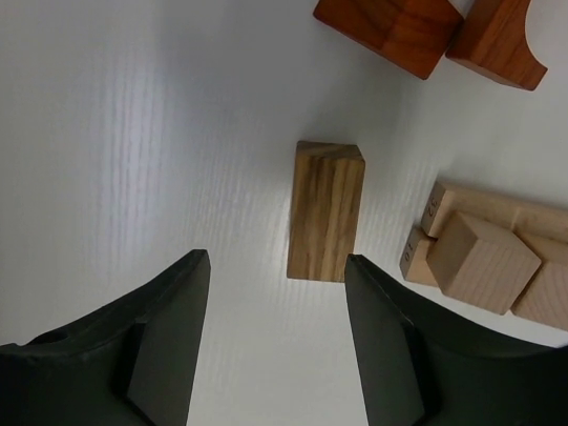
left or right: which way does the reddish-orange arch seen at x=508, y=13 go to reach the reddish-orange cube seen at x=386, y=13?
Left.
From the camera's view, to reach the tan rectangular block seen at x=325, y=210, which way must the reddish-orange arch seen at x=508, y=13 travel horizontally?
Left.
Assuming the tan rectangular block seen at x=325, y=210 stays put, should the reddish-orange cube seen at x=386, y=13 be carried down or up in the picture to reach it?
Down.
From the tan rectangular block seen at x=325, y=210, which vertical direction in the image leads to the reddish-orange arch seen at x=508, y=13? Say up or down.
Up.
